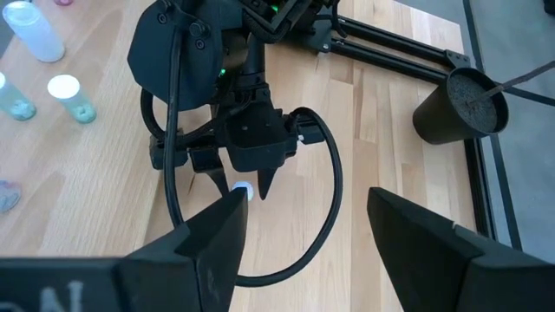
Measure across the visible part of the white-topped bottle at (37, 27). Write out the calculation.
Actual span ≈ 3.2 cm
Opposite edges: (22, 40), (47, 21)
Span in the image = √((47 - 22)² + (40 - 21)²) = 31 px
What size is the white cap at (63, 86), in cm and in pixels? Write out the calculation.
Actual span ≈ 2.5 cm
Opposite edges: (63, 74), (63, 99)
Span in the image = 99 - 74 = 25 px
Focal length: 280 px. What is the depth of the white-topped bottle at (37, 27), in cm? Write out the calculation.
Distance from the camera = focal length × actual span / span in the image = 280 × 3.2 / 31 = 28.9 cm
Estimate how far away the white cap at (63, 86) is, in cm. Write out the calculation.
Distance from the camera = focal length × actual span / span in the image = 280 × 2.5 / 25 = 28.0 cm
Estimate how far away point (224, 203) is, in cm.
9.0
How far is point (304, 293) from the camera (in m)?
0.369
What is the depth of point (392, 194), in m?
0.094
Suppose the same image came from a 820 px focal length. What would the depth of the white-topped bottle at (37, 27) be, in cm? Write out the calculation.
Distance from the camera = focal length × actual span / span in the image = 820 × 3.2 / 31 = 84.6 cm
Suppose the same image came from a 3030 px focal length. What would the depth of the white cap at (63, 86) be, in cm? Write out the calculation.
Distance from the camera = focal length × actual span / span in the image = 3030 × 2.5 / 25 = 303.0 cm
